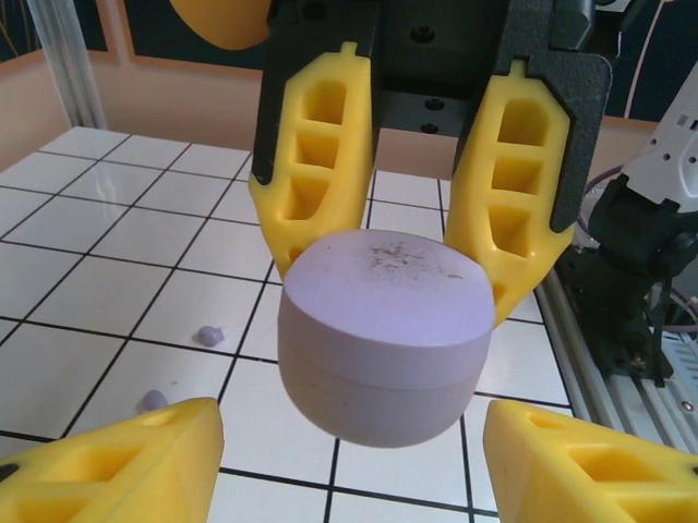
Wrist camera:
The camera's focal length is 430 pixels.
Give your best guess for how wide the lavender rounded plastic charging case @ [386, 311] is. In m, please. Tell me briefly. In reality, the lavender rounded plastic charging case @ [386, 311] is 0.037 metres wide.
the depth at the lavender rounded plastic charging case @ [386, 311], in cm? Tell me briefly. Measured from the camera, the lavender rounded plastic charging case @ [386, 311] is 7.0 centimetres away.
